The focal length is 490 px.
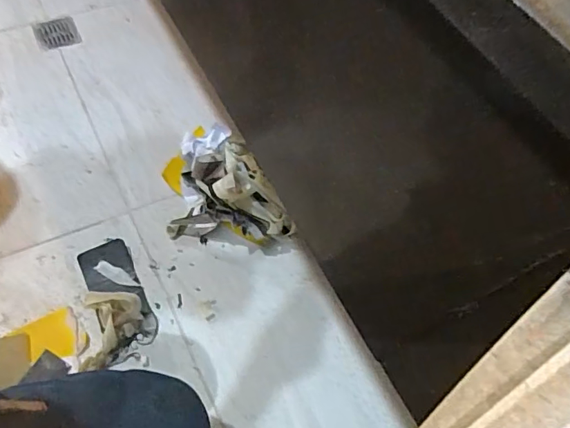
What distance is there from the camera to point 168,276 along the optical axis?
3.024 ft

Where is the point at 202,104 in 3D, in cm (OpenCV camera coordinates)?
(-20.4, -26.4, 114.8)

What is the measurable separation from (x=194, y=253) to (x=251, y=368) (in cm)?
24.2

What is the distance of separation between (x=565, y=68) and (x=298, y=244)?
0.862 meters

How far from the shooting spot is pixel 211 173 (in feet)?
3.065

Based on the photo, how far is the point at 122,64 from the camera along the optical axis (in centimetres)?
113.4

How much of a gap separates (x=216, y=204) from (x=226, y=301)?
0.185 m

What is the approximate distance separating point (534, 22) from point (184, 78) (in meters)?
1.119

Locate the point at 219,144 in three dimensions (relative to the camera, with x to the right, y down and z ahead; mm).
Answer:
(-135, -140, 961)

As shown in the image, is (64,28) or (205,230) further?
(64,28)

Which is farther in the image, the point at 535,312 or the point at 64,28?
the point at 64,28

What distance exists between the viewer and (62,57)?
3.668 feet

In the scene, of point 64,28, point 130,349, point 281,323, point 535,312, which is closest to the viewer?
point 535,312

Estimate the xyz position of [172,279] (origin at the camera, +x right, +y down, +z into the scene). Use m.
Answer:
(-0.220, 0.125, 0.922)

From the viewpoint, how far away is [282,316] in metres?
0.930

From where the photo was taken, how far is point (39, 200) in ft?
3.039

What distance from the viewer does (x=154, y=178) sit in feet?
3.299

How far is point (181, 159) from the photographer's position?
3.224 feet

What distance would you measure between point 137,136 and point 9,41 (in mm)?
419

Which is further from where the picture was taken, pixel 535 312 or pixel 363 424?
pixel 363 424

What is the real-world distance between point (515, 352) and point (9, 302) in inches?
34.95

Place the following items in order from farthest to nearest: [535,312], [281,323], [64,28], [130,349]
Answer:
[64,28], [281,323], [130,349], [535,312]

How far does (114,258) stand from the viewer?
89.5 centimetres
